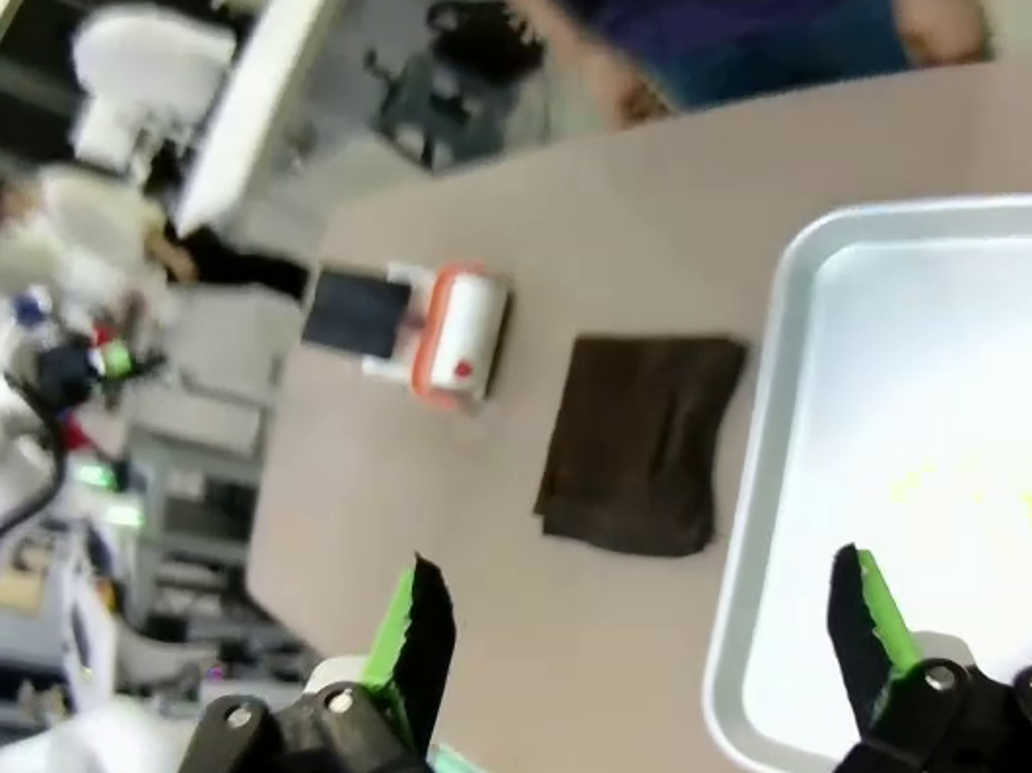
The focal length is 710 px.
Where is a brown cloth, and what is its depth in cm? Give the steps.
Position in the image: (630, 465)
Edge pixels: (618, 550), (657, 338)
Size in the image = sqrt((657 - 618)^2 + (550 - 338)^2) = 216 px
True size ≈ 15.9 cm
Depth = focal length * true size / size in the image = 710 * 15.9 / 216 = 52.3 cm
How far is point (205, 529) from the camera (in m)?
1.970
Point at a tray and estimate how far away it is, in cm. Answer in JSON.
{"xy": [992, 406], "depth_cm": 36.7}
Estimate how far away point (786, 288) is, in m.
0.449
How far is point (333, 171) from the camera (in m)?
3.014
